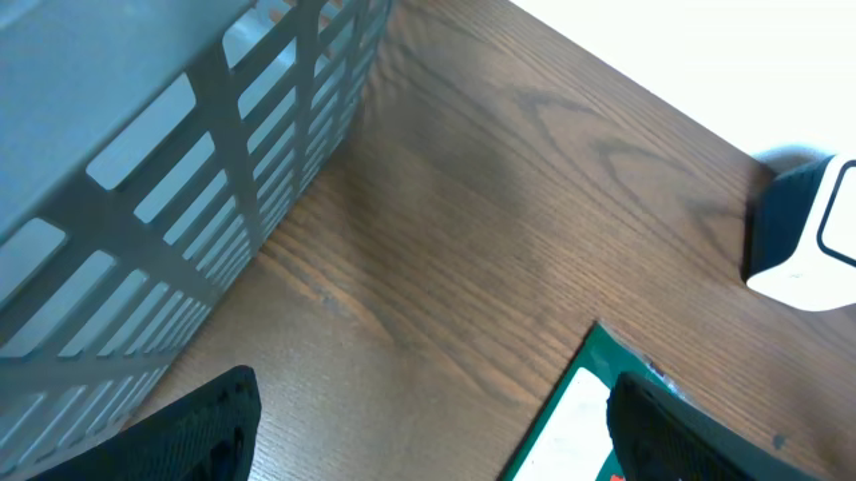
Relative to where the gripper currently aims, the green packet lies 4.0 inches right and 8.3 inches down.
The estimated depth of the green packet from the camera is 12.7 inches.
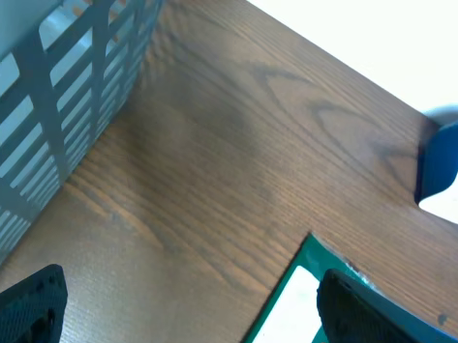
Relative to where the gripper currently aims, the green packet lies 4.0 inches right and 8.2 inches down.
The estimated depth of the green packet from the camera is 12.7 inches.
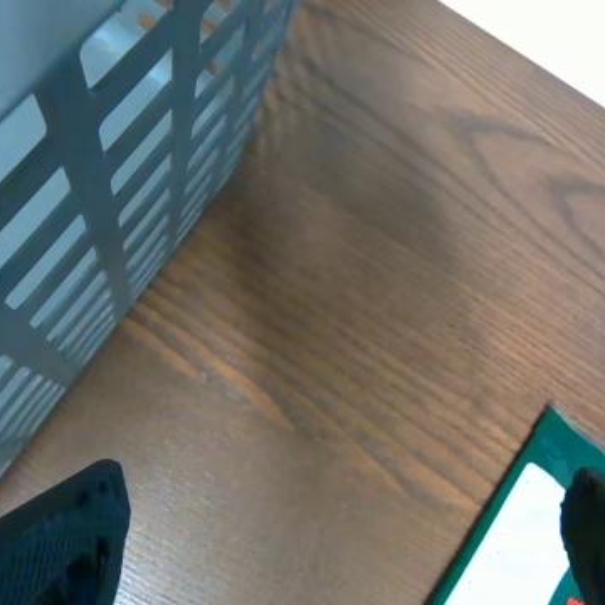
Relative to where the gripper currently aims, the green packet lies 4.0 inches right and 8.2 inches down.
The estimated depth of the green packet from the camera is 12.7 inches.
